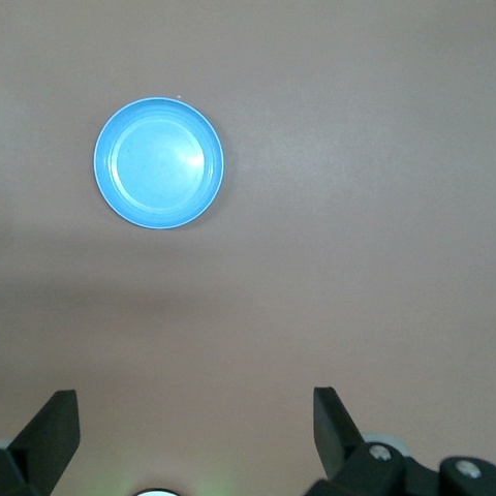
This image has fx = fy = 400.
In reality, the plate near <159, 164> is 19 centimeters wide.
